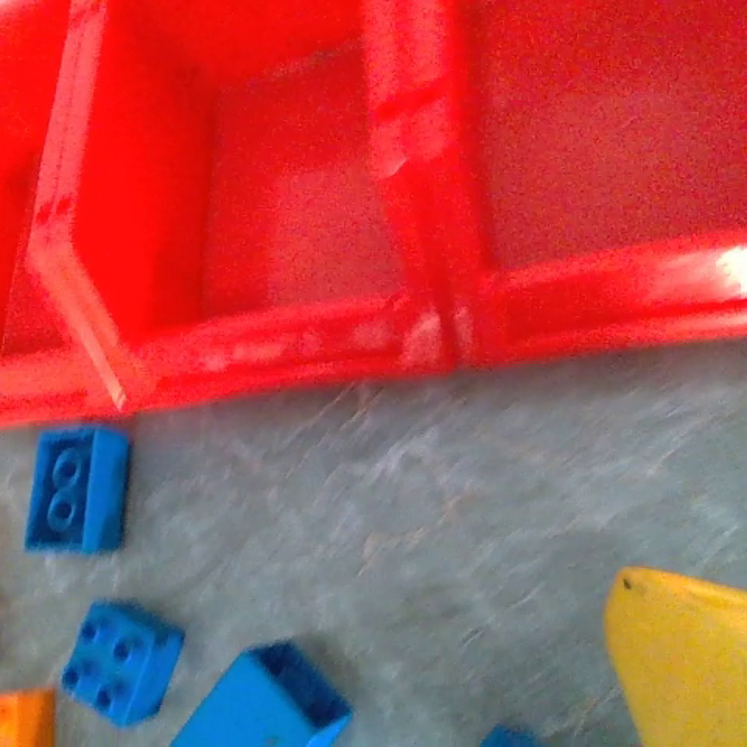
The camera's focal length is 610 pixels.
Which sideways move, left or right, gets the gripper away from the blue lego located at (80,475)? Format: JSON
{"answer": "right"}
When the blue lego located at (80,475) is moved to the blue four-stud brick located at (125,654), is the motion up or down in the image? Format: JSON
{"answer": "down"}
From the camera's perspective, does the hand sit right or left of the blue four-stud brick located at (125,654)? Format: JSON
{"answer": "right"}
